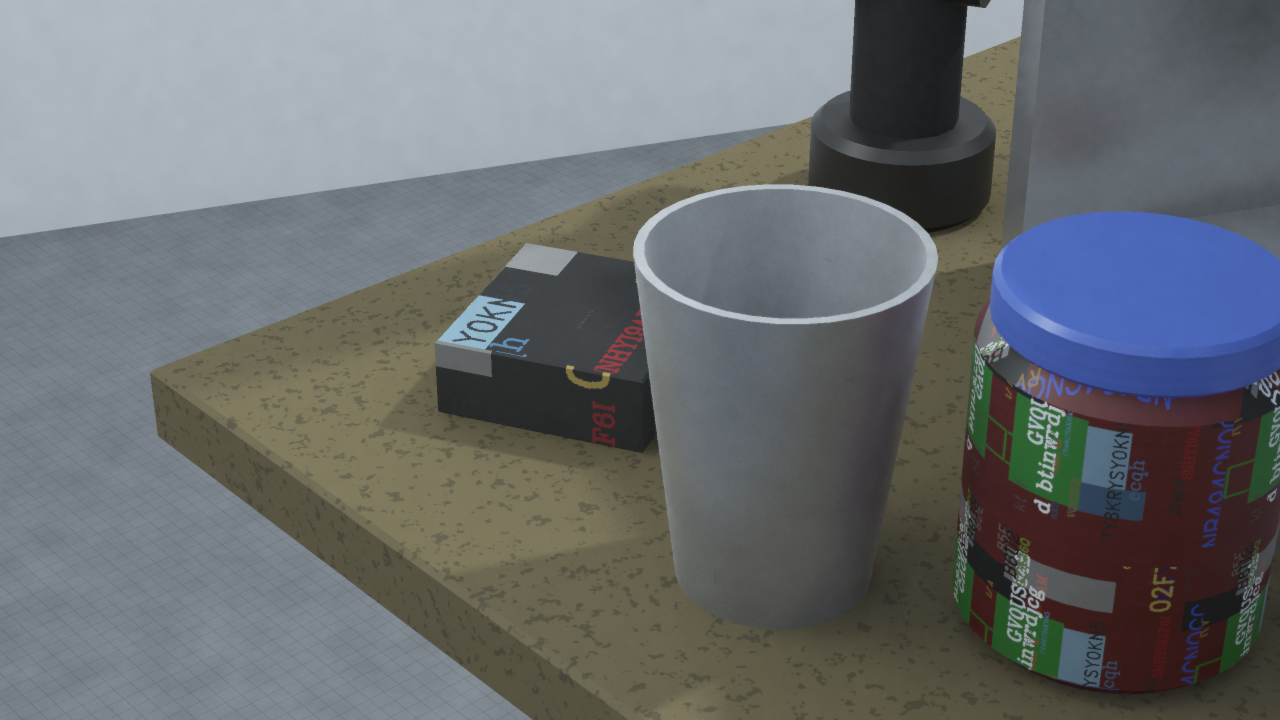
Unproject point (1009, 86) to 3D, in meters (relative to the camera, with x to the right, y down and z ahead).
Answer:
(0.164, -0.121, 0.982)

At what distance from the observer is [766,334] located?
0.576 m

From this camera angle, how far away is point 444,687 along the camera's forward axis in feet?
6.917

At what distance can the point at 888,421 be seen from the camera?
610mm

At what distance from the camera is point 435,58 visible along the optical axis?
3008 millimetres

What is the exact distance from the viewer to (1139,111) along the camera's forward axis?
0.803 meters

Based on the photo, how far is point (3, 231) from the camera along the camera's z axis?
2922mm

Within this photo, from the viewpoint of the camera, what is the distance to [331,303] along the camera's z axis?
80.8 centimetres

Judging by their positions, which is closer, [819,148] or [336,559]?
[336,559]

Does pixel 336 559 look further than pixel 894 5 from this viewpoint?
No

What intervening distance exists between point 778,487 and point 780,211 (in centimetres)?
8.8

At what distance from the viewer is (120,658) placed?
7.043 feet

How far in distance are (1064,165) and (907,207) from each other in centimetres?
6.8

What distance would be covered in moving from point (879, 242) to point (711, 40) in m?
2.535

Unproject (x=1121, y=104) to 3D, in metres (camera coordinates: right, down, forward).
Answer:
(0.174, -0.092, 0.799)

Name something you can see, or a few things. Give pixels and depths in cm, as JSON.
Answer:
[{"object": "box", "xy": [553, 351], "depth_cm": 72.1}]

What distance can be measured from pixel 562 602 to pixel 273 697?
1502 millimetres
